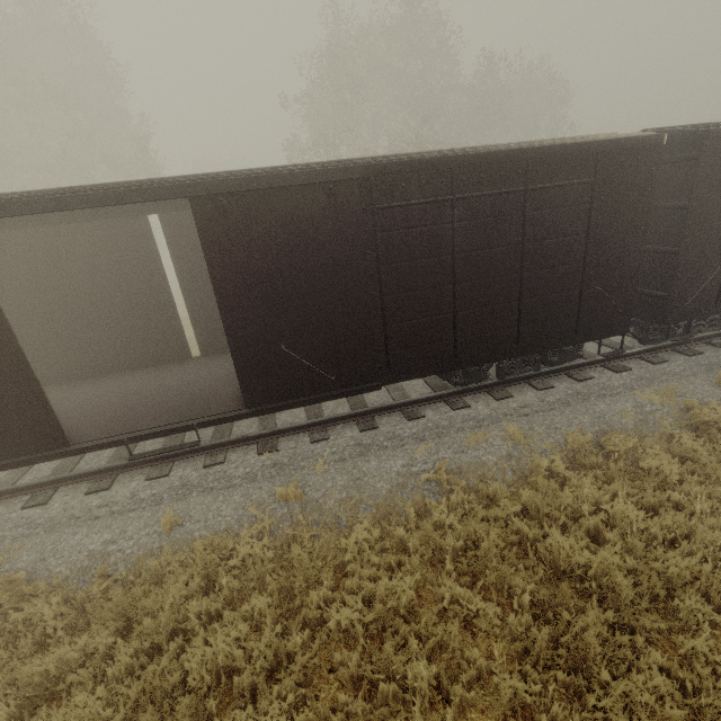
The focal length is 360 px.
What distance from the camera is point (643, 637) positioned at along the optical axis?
4109mm

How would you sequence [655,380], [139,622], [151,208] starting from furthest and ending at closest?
[655,380] → [151,208] → [139,622]

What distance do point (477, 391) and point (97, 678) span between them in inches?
300

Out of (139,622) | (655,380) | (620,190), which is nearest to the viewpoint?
(139,622)

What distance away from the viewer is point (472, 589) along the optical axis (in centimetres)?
488

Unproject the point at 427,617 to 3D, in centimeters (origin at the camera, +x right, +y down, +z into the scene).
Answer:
(80, 307, 430)

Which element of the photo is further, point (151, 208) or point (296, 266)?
point (151, 208)

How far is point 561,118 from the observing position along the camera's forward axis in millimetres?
28609

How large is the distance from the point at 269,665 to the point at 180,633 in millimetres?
1267

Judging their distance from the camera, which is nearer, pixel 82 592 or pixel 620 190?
pixel 82 592

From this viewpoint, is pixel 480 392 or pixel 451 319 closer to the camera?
pixel 451 319

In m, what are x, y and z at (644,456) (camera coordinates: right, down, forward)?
(5.10, 1.73, 6.46)

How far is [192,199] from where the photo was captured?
16.3ft

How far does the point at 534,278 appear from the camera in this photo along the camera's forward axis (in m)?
6.68

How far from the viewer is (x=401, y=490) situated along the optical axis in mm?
6156

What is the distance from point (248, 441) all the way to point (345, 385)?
2539mm

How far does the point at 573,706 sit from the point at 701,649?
5.09 ft

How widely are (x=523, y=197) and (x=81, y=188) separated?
6.71m

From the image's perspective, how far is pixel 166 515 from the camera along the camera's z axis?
5930 mm

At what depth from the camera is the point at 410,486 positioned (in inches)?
245

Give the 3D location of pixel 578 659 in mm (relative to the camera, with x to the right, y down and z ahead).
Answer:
(2341, 3212, 3871)

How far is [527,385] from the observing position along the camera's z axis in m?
8.40

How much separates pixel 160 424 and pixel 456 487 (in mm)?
5105
